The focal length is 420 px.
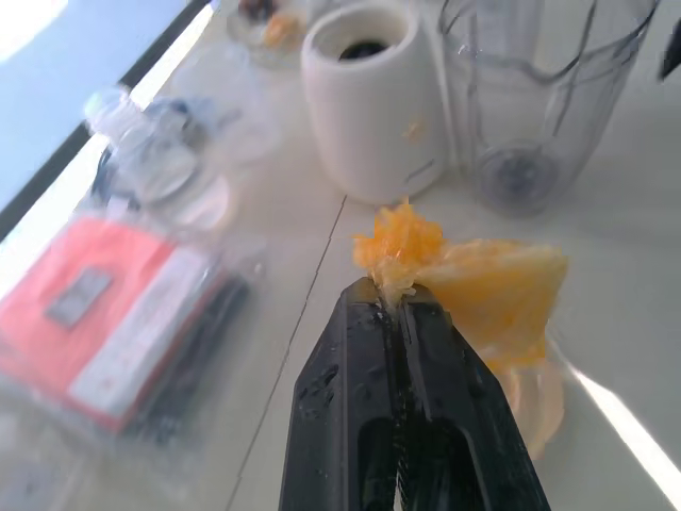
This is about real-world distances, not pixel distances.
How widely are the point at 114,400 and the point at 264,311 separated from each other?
0.146 m

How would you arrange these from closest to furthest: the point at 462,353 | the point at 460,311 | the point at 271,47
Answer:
the point at 462,353, the point at 460,311, the point at 271,47

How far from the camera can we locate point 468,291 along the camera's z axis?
0.099 meters

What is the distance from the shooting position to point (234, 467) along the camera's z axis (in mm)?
334

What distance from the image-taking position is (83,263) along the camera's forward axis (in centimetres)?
41.4

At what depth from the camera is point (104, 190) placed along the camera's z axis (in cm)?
47.8

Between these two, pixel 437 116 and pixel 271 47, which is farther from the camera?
pixel 271 47

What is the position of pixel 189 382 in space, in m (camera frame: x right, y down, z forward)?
(-0.132, 0.111, 0.371)

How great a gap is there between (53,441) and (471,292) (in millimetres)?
390

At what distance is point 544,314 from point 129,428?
0.364 m

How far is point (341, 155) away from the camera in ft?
1.292

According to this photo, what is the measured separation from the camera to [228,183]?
497mm

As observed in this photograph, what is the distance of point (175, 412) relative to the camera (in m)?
0.363

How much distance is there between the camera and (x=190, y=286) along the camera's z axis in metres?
0.369

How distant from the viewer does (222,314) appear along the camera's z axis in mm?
397

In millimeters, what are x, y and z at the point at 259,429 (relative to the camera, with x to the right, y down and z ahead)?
(-66, 143, 347)

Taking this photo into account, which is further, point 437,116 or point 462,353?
point 437,116

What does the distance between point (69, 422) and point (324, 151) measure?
331 millimetres

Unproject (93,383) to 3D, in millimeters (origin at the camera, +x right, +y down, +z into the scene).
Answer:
(-201, 103, 340)

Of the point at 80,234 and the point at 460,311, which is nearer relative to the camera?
the point at 460,311

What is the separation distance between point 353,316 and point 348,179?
353mm

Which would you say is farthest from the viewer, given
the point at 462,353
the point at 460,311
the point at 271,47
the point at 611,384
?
the point at 271,47
